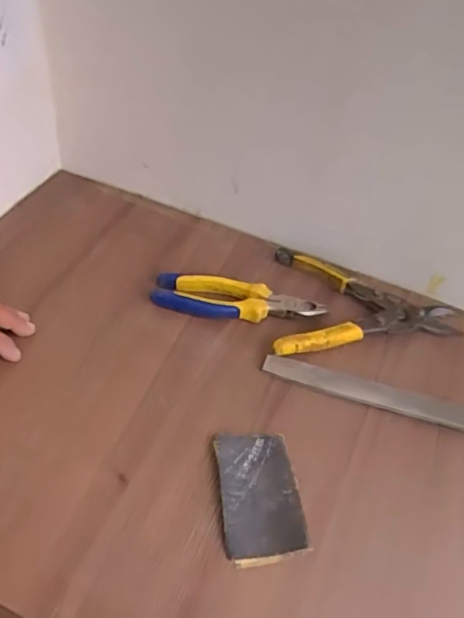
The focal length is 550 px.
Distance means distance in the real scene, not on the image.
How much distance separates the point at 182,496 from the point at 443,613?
237 millimetres

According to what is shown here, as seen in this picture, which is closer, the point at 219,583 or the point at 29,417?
the point at 219,583

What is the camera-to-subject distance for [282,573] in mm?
456

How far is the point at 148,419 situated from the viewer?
531 millimetres

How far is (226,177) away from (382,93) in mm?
277

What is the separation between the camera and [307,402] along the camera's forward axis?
567mm

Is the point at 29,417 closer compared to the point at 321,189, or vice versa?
the point at 29,417

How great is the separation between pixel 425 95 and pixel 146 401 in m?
0.371

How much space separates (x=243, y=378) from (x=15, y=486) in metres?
0.237

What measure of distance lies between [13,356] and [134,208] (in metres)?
0.279

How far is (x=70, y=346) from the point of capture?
59.3cm

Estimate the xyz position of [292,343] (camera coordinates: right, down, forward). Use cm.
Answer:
(6.5, 3.7, 59.2)

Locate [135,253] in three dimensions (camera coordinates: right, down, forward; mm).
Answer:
(-121, -69, 683)

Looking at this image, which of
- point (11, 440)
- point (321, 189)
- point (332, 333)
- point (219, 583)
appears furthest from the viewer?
point (321, 189)

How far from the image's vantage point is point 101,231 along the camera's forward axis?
0.714m

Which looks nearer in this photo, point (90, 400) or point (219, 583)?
point (219, 583)

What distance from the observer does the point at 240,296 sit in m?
0.643

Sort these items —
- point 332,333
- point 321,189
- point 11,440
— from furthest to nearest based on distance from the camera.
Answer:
point 321,189 → point 332,333 → point 11,440

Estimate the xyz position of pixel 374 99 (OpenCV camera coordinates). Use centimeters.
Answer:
(12.2, -17.9, 46.7)

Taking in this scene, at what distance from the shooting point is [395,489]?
524 mm

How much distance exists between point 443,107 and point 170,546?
432 mm

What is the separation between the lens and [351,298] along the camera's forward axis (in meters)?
0.666

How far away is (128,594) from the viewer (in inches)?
17.19
